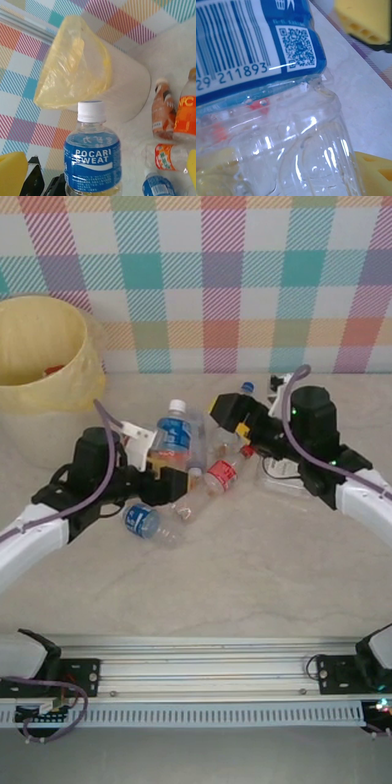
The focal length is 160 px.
Looking through the camera, the Pocari Sweat bottle at pixel (92, 163) is about 15.3cm away.
From where the picture was taken, the squat orange-labelled bottle at pixel (191, 112) is about 29.0cm away.
The surface at (118, 47) lies at roughly 68.6cm from the camera.
The surface at (124, 85) has a depth from the camera of 44.0cm.
Between the surface at (16, 168) and the surface at (4, 41), the greater distance from the camera belongs to the surface at (4, 41).
